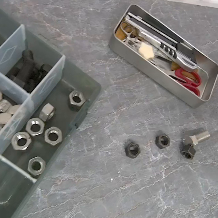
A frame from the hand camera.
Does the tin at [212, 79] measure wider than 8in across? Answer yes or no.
no
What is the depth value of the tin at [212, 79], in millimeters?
The depth is 383mm.
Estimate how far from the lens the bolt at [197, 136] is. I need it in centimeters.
About 34.7cm.
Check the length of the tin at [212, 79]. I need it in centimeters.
Looks like 20.7cm.
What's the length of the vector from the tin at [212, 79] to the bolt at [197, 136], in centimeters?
Straight line: 11.6cm.
